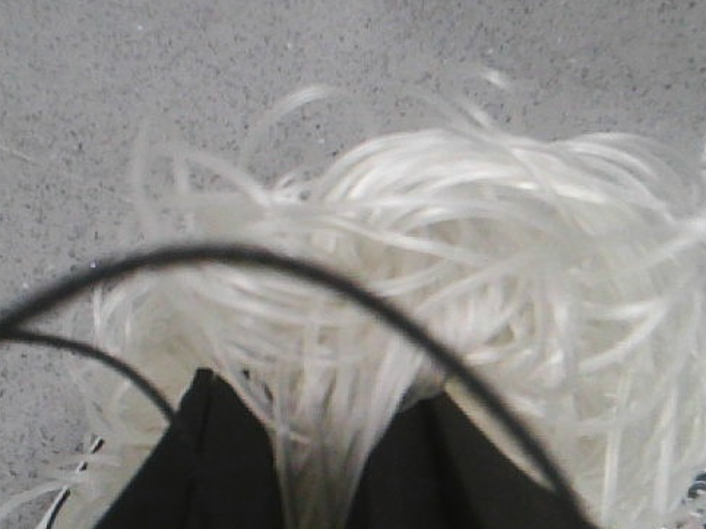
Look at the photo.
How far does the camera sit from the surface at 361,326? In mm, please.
about 115 mm
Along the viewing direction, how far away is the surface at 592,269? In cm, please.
about 12.8 cm
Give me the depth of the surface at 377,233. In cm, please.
about 12.7 cm
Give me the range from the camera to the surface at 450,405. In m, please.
about 0.104 m
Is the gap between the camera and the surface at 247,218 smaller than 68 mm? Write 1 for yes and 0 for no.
0
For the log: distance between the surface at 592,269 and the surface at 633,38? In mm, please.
about 258 mm
